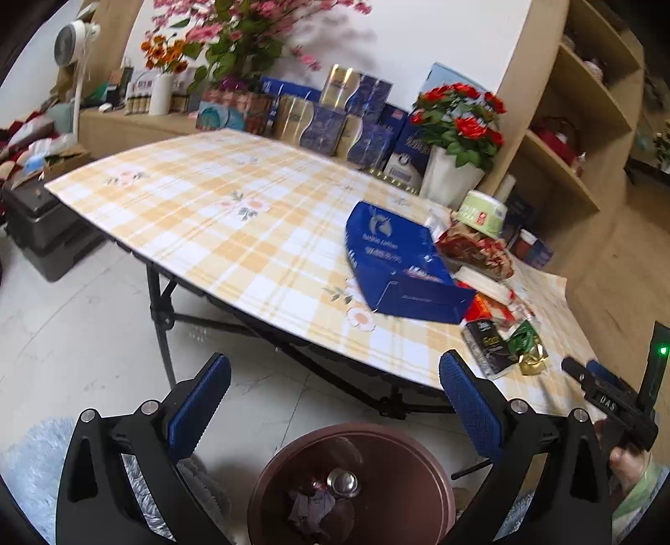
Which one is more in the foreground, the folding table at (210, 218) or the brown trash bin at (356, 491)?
the folding table
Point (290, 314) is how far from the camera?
19.1 cm
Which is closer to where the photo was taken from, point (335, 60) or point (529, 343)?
point (529, 343)
